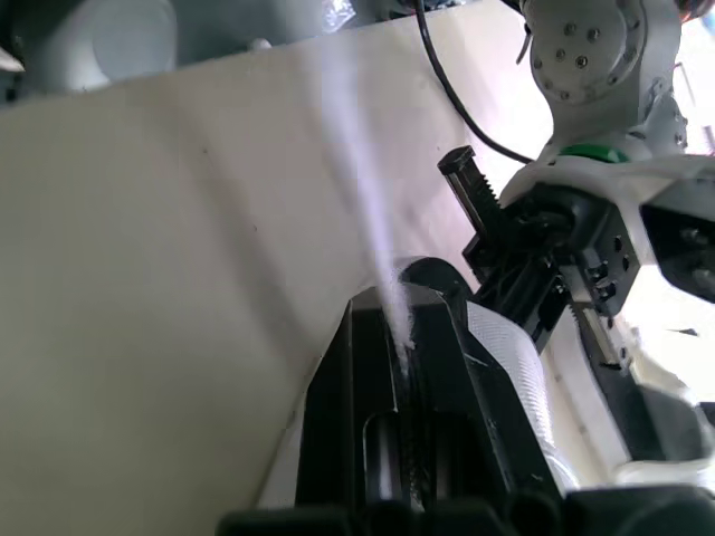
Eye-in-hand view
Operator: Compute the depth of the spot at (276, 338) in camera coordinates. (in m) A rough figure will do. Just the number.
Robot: 0.14
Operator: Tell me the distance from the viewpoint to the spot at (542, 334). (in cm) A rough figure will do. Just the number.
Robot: 15
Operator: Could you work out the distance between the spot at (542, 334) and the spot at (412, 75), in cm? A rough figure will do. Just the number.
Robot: 17
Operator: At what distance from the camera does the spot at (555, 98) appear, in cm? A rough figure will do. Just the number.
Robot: 21
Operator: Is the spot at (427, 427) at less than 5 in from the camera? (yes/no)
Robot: yes
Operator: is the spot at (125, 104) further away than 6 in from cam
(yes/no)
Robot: no
